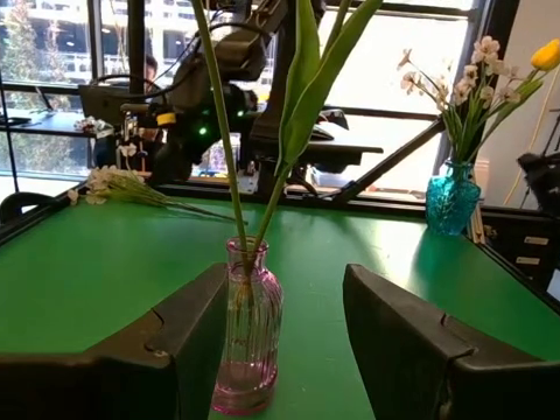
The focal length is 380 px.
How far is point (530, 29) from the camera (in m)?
2.944
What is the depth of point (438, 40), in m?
2.883
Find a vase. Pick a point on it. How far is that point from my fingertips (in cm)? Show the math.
Where the fingertips would meet: pixel (289, 279), depth ≈ 11.0 cm
Vase: pixel (454, 191), depth ≈ 67.1 cm
Ahead = object depth - fingertip depth = 67.1 - 11.0 = 56.1 cm
Right of the fingertips ≈ 34.7 cm
Down from the fingertips ≈ -5.8 cm
Straight-line distance = sqrt(ahead^2 + right^2 + down^2) = sqrt(56.1^2 + 34.7^2 + (-5.8)^2) = 66.2 cm
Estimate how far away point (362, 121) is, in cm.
299.4
